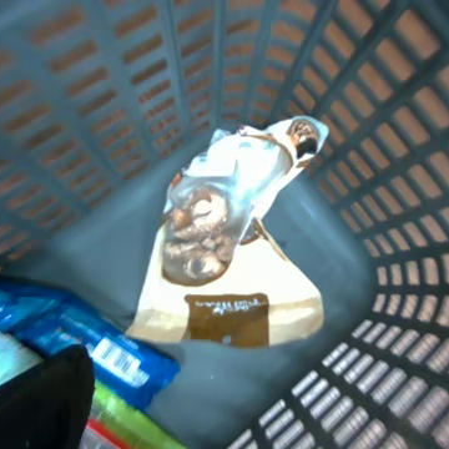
<question>For 'the gripper does not have the green packet seen at 122,418 on its ___ side' to be accurate in the camera view, which word goes in the blank, left or right?
A) left
B) right</question>
<answer>B) right</answer>
<question>Approaching the blue packet seen at 39,312 to sweep it over to the green packet seen at 122,418: come at it from the right or left, in camera terms?
A) right
B) left</question>
<answer>B) left</answer>
<question>Which way must the camera pan, right or left, for the blue packet seen at 39,312 to arrive at the middle of the frame?
A) right
B) left</question>
<answer>B) left</answer>
